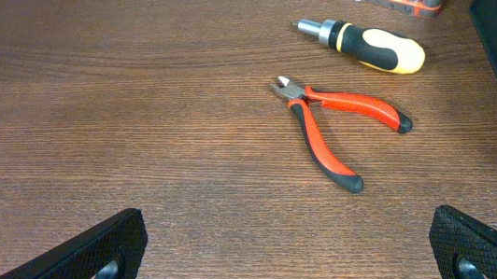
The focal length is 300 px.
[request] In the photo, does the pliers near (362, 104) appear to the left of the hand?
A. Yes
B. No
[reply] B
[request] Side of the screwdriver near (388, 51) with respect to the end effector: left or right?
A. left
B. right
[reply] B
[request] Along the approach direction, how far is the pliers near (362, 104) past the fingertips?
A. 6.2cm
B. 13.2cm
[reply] B
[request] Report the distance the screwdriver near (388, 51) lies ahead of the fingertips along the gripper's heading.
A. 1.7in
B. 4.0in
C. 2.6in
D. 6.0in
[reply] D
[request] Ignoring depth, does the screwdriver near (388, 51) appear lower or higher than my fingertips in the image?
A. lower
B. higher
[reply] B
